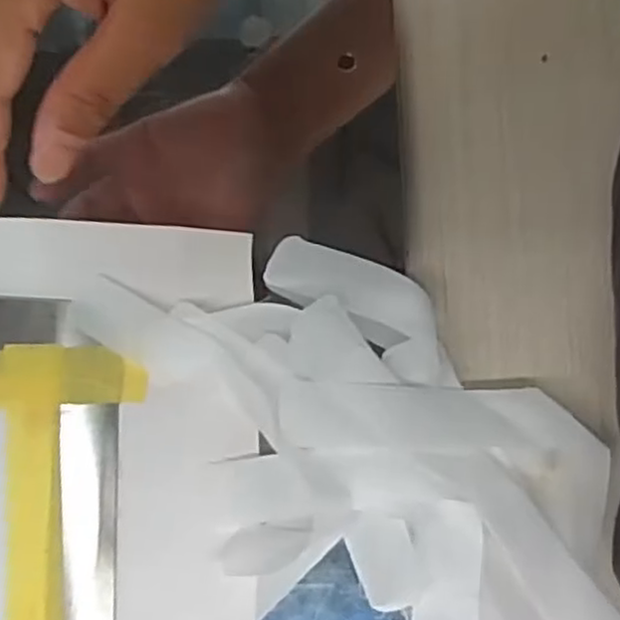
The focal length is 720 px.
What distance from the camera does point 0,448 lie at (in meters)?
0.293

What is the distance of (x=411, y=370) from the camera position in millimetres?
291

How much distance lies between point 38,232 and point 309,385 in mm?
139

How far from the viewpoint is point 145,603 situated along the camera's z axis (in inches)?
10.83

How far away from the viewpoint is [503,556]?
0.889ft

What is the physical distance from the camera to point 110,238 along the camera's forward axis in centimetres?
31.2

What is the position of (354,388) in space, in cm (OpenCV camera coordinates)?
(1.7, 3.2, 27.6)

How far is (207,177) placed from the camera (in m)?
0.403

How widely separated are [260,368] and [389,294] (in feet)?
0.196

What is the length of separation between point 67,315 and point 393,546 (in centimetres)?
16.5

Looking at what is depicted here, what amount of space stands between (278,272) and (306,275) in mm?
13

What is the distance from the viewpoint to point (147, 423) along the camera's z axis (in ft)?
0.960

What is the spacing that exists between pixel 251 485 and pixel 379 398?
2.43 inches

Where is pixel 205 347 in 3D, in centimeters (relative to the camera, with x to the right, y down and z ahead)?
(-4.2, 1.7, 28.8)

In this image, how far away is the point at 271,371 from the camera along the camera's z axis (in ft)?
0.911

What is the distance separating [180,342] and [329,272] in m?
0.068

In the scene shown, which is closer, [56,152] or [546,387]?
[56,152]

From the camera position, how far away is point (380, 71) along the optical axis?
41.8cm

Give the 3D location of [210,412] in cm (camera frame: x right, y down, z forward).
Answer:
(-4.0, 4.3, 28.9)
